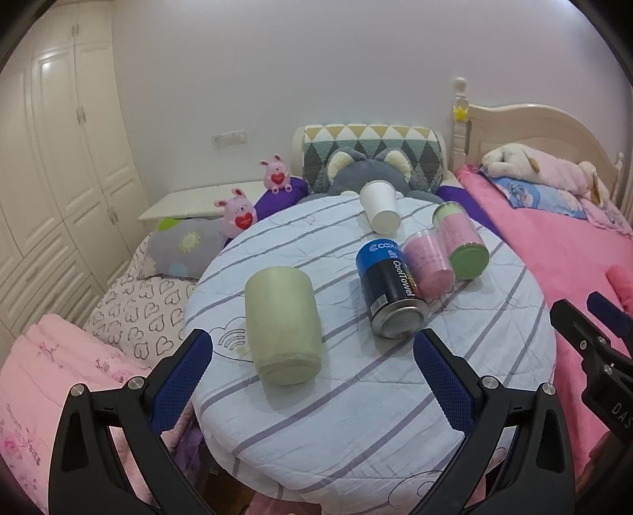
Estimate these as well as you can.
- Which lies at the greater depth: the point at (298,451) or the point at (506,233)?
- The point at (506,233)
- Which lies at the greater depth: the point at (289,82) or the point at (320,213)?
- The point at (289,82)
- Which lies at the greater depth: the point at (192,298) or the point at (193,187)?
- The point at (193,187)
